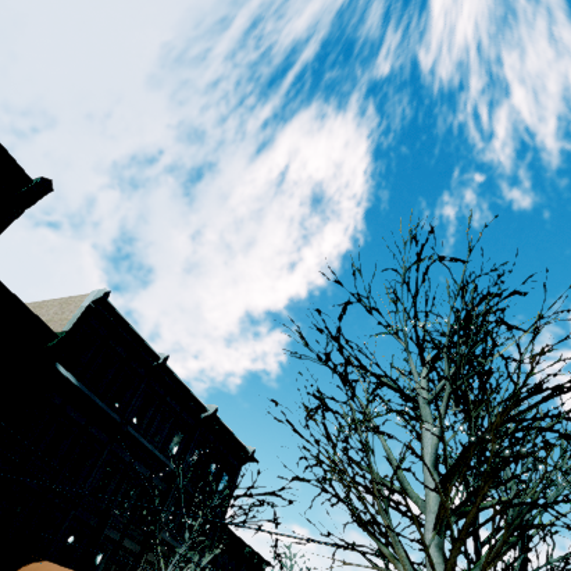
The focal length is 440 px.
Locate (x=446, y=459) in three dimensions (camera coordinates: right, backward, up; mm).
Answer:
(1875, -5437, -2057)

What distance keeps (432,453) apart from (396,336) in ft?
6.67

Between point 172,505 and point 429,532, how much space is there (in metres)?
21.6

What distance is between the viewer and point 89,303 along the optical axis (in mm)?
20275

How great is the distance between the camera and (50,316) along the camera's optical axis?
21219 millimetres

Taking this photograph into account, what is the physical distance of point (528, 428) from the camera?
5176 mm

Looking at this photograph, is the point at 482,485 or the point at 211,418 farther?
the point at 211,418

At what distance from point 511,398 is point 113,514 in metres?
20.9

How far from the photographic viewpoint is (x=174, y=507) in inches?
931

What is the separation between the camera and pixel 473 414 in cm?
537

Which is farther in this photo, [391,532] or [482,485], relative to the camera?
[391,532]

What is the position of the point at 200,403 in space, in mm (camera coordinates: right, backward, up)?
(-5035, -25715, -6921)

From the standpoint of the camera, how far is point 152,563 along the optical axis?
21.7 metres

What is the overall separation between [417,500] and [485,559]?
4.07ft

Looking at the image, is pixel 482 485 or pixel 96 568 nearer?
pixel 482 485

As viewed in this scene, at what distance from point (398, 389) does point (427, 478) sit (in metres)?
1.73

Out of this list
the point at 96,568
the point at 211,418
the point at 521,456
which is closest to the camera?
the point at 521,456

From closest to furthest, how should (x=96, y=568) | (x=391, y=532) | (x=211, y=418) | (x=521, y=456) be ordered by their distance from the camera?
(x=521, y=456) → (x=391, y=532) → (x=96, y=568) → (x=211, y=418)

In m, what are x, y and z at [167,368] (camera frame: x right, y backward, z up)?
(-6.47, -23.69, -4.54)

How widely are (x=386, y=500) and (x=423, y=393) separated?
7.92 ft

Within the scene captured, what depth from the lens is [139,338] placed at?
22.2m

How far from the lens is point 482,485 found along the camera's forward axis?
4675 mm

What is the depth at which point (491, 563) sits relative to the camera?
15.2 feet
